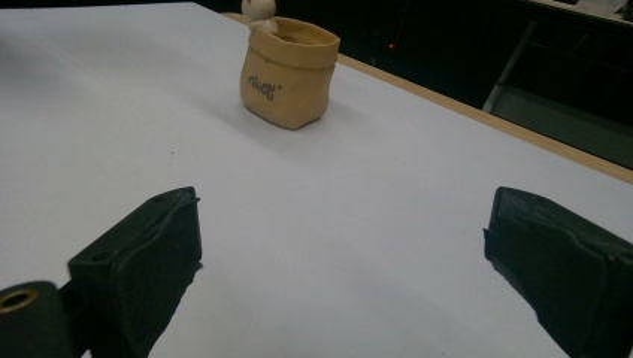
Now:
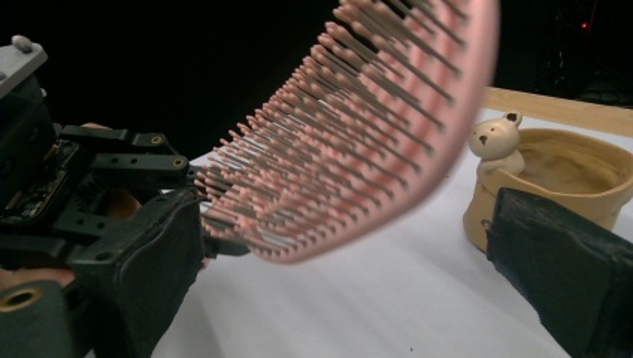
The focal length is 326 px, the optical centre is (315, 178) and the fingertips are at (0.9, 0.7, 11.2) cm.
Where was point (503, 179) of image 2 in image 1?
[262, 37]
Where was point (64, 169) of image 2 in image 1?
out of view
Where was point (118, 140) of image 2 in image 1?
out of view
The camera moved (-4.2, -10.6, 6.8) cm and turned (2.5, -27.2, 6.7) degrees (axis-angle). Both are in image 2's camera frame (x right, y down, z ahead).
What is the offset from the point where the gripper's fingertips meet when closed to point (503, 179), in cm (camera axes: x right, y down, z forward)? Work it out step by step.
Same point in image 1: (262, 37)
Lens distortion: small
Corrected for the turn = (262, 37) rotated by (-2.5, 27.2, -6.7) degrees = (404, 48)
Disparity in y = 48 - 179 = -131 px
Pixels from centre = 48 - 178 = -130 px
Depth = (focal length * move down - pixels from centre * move ahead) / disparity = (326 * (-10.6) - (-130) * 6.8) / (-131) = (-3455.6 - (-884)) / (-131) = -2571.6 / (-131) = 19.6 cm
Right of the camera = (x - centre x) * depth / focal length = (503 - 315) * 19.6 / 326 = 11.3 cm
Down from the camera = (y - centre y) * depth / focal length = (179 - 178) * 19.6 / 326 = 0.1 cm
Offset = (right, down, depth) - fingertips = (11.3, 0.1, 19.6) - (0.9, 0.7, 11.2) = (10.4, -0.6, 8.4) cm
Would closing now pinch that exact spot? no
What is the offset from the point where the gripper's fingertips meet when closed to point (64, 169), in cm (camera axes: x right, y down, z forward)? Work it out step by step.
Same point in image 1: out of view, so can't triangulate
Depth by eye ~ 15.9 cm
Right of the camera ~ -12.4 cm
Down from the camera ~ -0.5 cm
Offset = (right, down, depth) - fingertips = (-12.4, -0.5, 15.9) - (0.9, 0.7, 11.2) = (-13.3, -1.2, 4.7) cm
Would closing now pinch that exact spot? no
